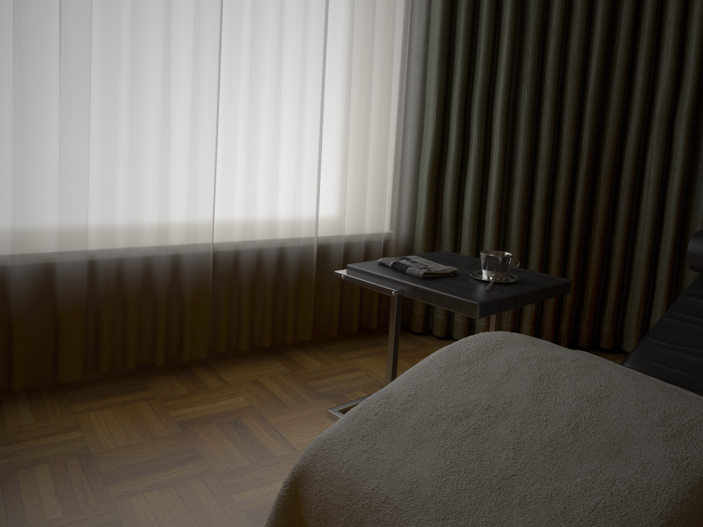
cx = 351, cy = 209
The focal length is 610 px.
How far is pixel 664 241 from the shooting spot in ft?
8.66

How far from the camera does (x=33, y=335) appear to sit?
203 cm

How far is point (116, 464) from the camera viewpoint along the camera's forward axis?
65.7 inches

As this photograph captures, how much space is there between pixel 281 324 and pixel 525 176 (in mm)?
1238

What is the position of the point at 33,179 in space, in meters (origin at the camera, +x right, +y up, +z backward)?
(-1.03, 0.10, -1.96)

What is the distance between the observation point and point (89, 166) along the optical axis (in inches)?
81.4

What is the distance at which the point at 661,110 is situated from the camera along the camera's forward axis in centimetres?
258

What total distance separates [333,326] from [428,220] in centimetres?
65

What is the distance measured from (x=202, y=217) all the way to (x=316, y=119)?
0.62 meters

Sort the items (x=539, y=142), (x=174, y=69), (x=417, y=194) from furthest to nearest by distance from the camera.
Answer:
1. (x=417, y=194)
2. (x=539, y=142)
3. (x=174, y=69)

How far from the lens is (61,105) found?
1.96 meters

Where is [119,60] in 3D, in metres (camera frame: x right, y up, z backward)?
(-0.79, 0.50, -2.06)

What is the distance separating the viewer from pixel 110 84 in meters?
2.04

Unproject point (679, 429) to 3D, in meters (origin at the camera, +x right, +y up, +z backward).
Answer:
(0.52, -0.35, -0.96)

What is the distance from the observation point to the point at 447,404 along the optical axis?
1134mm

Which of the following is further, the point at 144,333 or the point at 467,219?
the point at 467,219

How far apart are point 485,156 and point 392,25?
71 cm

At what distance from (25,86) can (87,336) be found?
877 mm

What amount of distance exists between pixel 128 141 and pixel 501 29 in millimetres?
1611

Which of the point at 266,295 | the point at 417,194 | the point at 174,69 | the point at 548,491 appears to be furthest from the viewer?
the point at 417,194

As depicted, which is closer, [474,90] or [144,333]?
[144,333]

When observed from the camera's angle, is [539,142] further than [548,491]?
Yes

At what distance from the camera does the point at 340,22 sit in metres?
2.53
